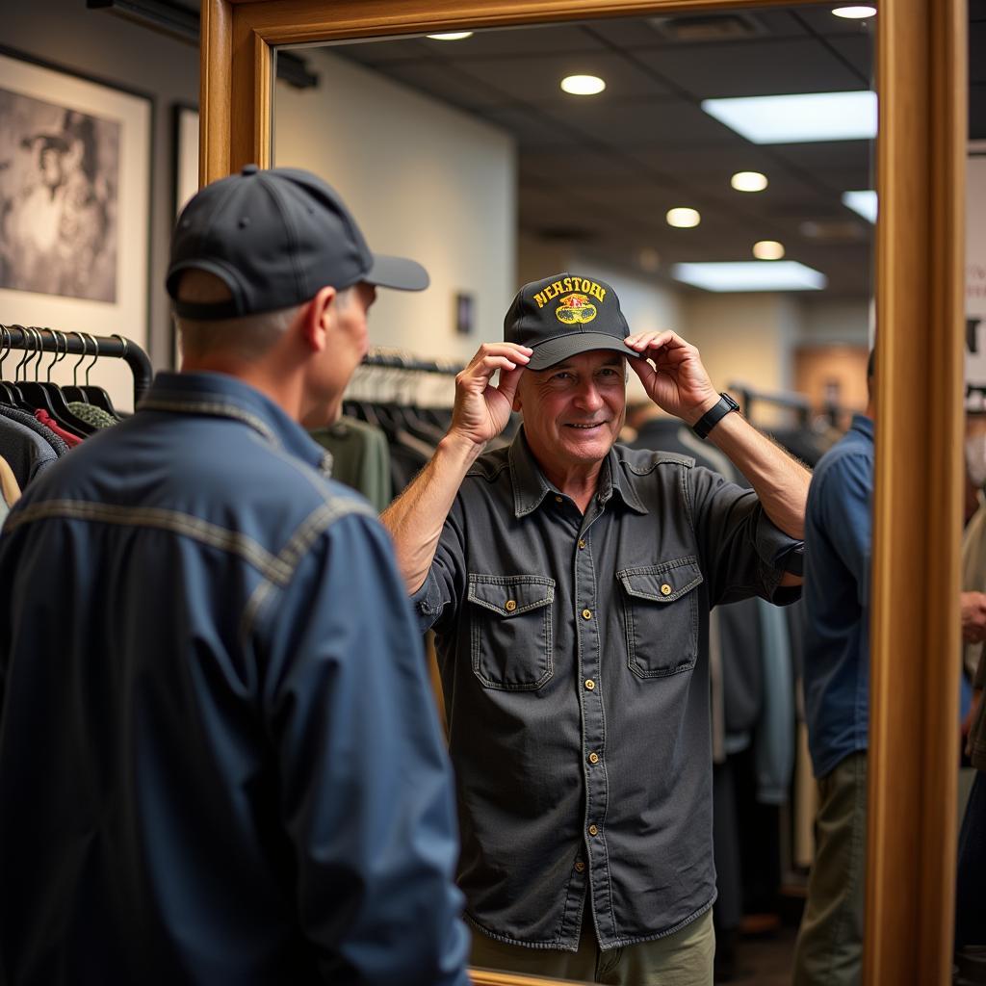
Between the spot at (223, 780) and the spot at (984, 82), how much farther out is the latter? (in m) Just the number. 0.38
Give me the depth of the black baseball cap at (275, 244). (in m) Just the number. 2.05
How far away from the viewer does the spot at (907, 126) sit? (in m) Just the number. 2.39
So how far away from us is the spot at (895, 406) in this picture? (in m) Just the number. 2.39
